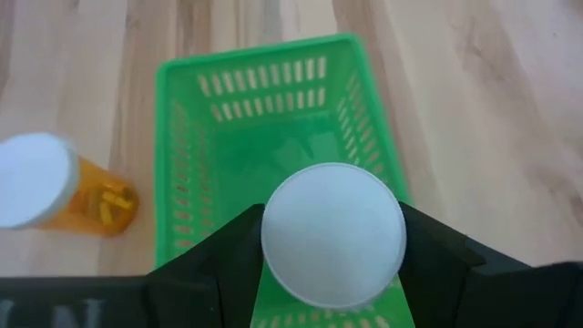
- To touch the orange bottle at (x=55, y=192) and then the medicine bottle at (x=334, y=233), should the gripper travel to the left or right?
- right
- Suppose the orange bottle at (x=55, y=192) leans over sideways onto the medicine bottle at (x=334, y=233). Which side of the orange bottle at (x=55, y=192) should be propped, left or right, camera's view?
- right
